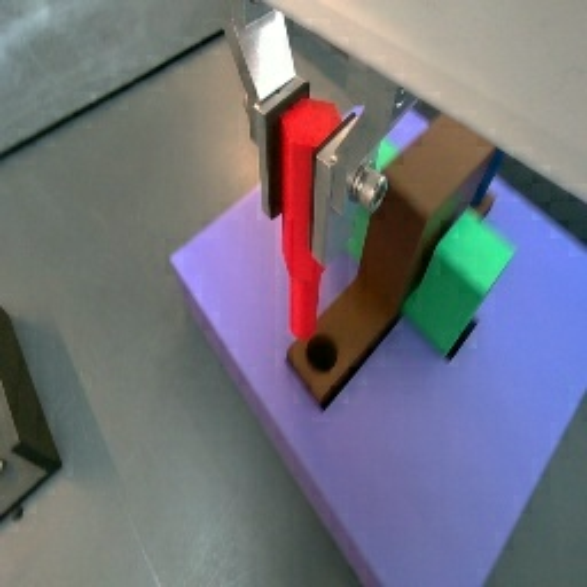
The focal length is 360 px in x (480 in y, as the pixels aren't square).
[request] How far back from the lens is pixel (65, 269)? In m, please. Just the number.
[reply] 0.314
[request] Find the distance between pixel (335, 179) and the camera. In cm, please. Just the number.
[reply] 11.6
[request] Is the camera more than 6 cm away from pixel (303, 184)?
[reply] Yes.
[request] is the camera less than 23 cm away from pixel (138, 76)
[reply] No.
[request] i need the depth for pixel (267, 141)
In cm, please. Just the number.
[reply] 13.1
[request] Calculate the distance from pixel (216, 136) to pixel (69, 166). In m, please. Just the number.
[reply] 0.152
